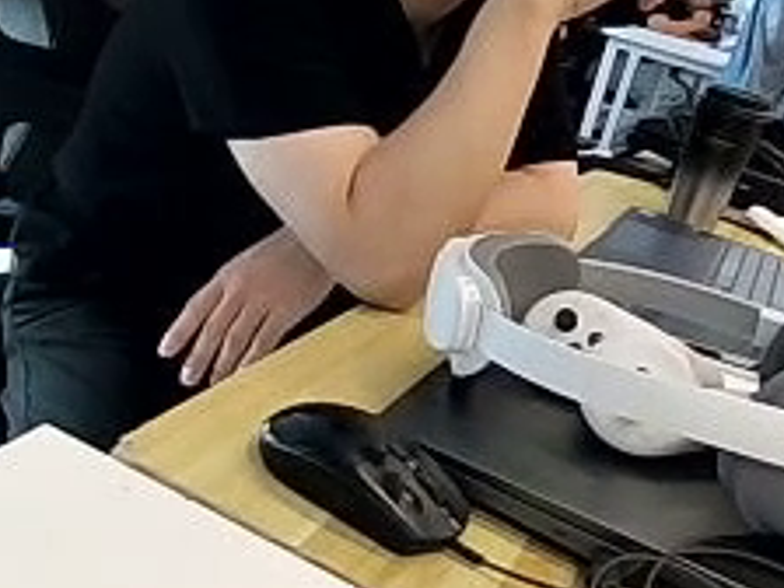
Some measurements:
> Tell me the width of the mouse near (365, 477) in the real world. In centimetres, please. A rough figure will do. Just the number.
4
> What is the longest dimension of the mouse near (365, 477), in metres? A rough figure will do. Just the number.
0.10
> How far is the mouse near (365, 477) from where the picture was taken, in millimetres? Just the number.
476
